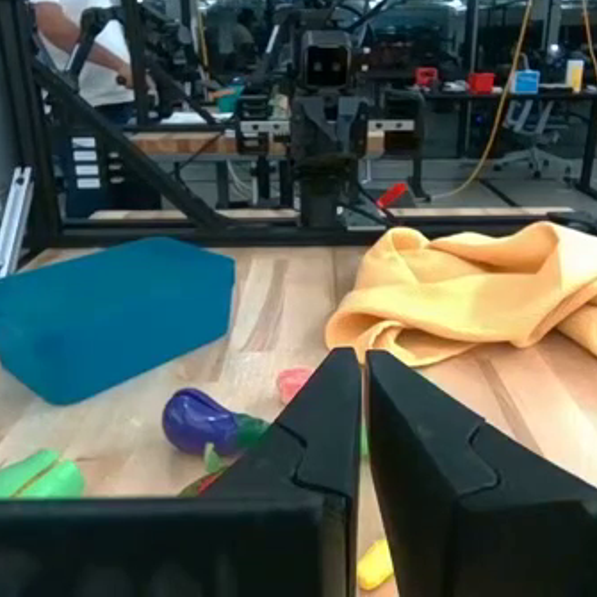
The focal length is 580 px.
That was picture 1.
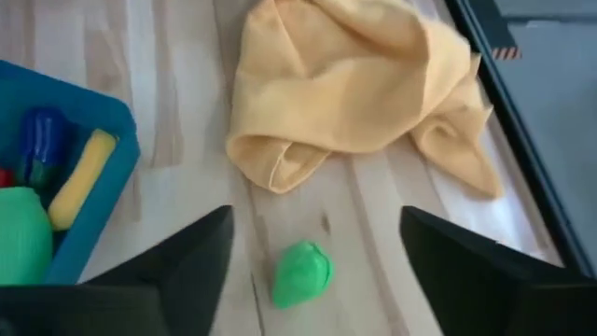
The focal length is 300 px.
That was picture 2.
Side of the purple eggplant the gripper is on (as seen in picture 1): right
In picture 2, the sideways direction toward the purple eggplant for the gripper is left.
